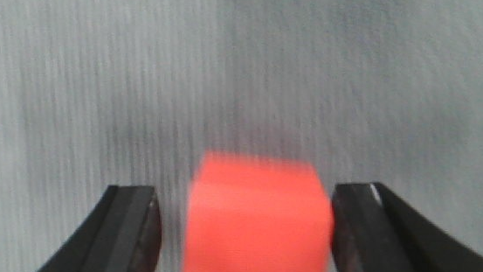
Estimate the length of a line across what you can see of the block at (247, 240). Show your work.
True span ≈ 3.3 cm
Edges: (185, 235), (327, 248)
Span in pixels = √((327 − 185)² + (248 − 235)²) = 143 px
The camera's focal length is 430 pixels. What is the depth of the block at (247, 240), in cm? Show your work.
Depth = focal length × true span / span in pixels = 430 × 3.3 / 143 = 9.9 cm
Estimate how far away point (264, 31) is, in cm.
12.7
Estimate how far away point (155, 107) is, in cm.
13.0
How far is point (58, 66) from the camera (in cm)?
13.0
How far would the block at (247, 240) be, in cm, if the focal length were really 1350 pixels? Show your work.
Depth = focal length × true span / span in pixels = 1350 × 3.3 / 143 = 31.2 cm
